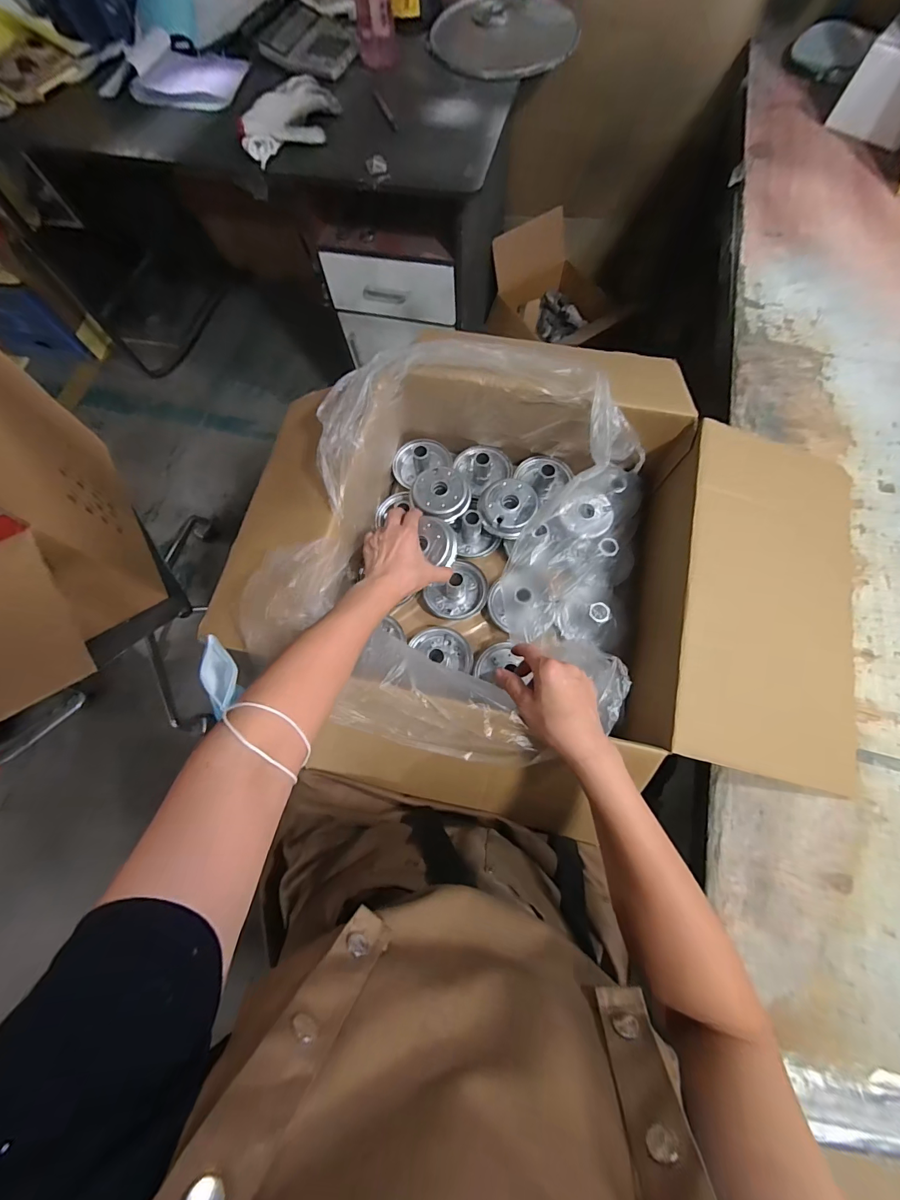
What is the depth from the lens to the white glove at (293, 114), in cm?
73.6
